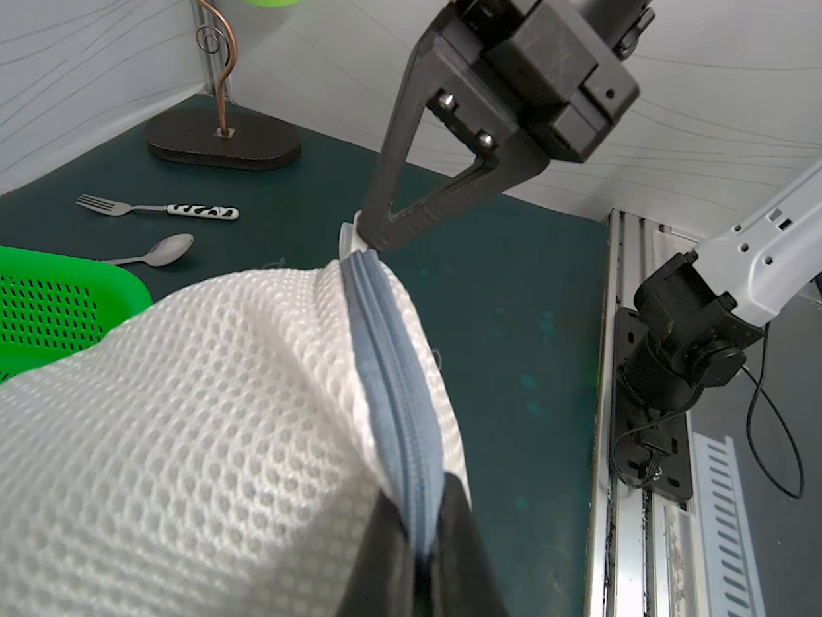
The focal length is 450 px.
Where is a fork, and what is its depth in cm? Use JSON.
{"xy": [107, 206], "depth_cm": 54.0}
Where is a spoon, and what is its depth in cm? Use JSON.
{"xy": [173, 245], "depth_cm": 49.2}
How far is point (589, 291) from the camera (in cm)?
55.8
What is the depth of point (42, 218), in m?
0.514
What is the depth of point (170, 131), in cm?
65.1
